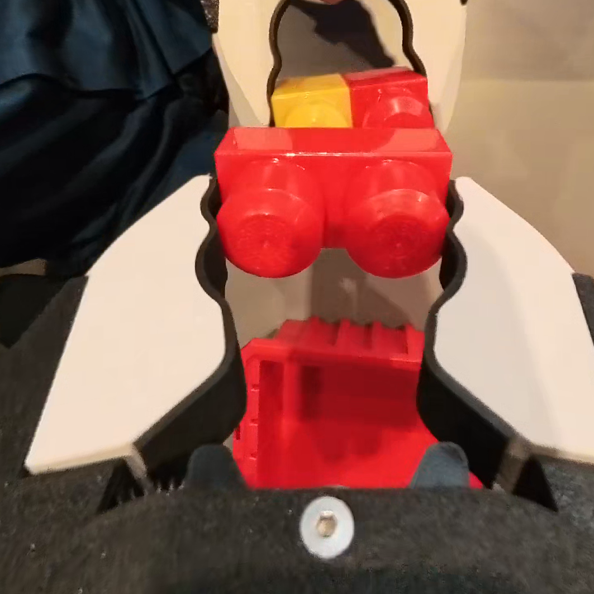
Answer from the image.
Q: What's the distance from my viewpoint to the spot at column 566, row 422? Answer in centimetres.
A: Around 6.5 cm.
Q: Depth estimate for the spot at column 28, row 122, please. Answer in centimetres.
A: Around 39.3 cm.
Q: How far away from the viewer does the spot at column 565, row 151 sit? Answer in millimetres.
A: Around 375 mm.
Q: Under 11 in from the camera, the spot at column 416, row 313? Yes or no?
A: No.
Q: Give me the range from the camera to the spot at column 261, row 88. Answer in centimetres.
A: Around 17.4 cm.
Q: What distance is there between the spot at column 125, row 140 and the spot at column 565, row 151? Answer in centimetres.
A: Around 46.0 cm.
